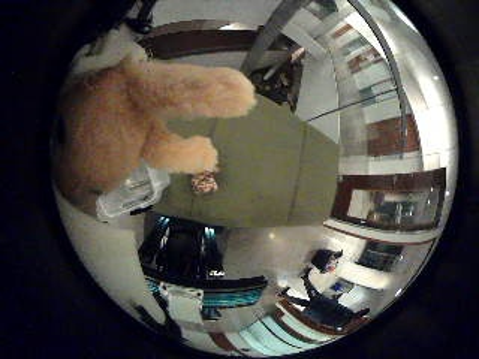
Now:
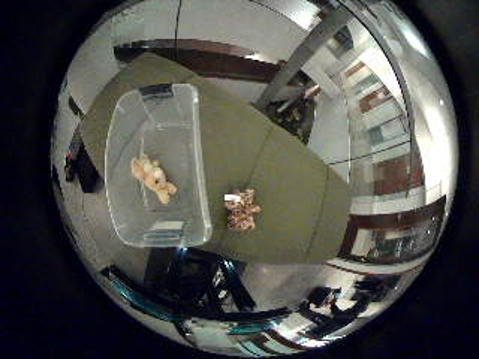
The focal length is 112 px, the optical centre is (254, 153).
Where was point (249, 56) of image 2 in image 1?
[224, 26]
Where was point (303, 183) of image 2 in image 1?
[273, 141]
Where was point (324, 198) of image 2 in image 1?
[302, 156]
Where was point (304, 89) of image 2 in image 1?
[289, 52]
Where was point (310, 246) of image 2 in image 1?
[292, 207]
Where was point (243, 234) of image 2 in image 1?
[209, 196]
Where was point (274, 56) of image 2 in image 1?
[251, 22]
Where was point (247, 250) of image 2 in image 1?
[219, 213]
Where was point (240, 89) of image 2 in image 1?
[219, 61]
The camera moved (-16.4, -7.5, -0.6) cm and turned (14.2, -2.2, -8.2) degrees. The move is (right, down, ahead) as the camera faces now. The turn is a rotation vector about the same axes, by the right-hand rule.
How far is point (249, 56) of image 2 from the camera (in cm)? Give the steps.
In image 1: (224, 26)
Lens distortion: too large to triangulate
Depth ≈ 368.3 cm
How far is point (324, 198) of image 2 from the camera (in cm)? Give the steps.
In image 1: (302, 156)
Lens distortion: too large to triangulate
Depth ≈ 68.1 cm
